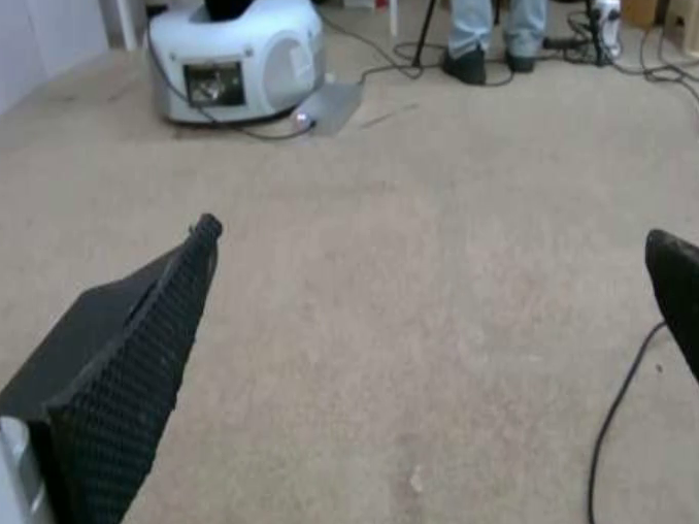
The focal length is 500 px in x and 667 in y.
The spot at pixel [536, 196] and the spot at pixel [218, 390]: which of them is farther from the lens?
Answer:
The spot at pixel [536, 196]
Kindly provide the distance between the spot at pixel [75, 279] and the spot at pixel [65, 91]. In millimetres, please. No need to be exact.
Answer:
~1192 mm
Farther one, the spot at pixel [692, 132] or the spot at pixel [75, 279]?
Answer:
The spot at pixel [692, 132]
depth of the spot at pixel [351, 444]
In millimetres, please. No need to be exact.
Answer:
~696 mm
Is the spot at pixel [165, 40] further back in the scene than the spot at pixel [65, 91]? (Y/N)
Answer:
N
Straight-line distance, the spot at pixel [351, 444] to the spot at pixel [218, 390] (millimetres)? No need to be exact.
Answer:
~231 mm
